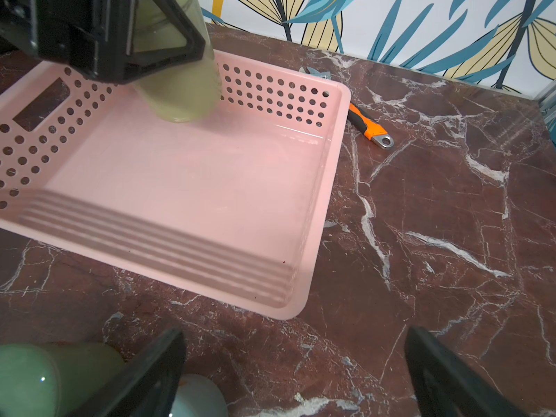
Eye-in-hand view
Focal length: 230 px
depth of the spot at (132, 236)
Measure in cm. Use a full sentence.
From where the picture was taken, the spot at (132, 236) is about 28.0 centimetres away.
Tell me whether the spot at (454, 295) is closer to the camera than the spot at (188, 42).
nope
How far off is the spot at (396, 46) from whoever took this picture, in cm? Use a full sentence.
Relative to the camera, the spot at (396, 46) sits at a depth of 44.1 centimetres.
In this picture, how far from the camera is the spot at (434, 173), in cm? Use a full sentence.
The image puts the spot at (434, 173) at a depth of 32.9 centimetres.
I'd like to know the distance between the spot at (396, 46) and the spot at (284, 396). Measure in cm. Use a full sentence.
Measured in 3D, the distance from the spot at (396, 46) to the spot at (284, 396) is 55.9 centimetres.
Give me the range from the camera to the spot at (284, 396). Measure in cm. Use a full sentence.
The image puts the spot at (284, 396) at a depth of 21.8 centimetres.
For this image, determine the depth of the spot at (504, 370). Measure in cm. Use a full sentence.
The distance from the camera to the spot at (504, 370) is 22.7 centimetres.
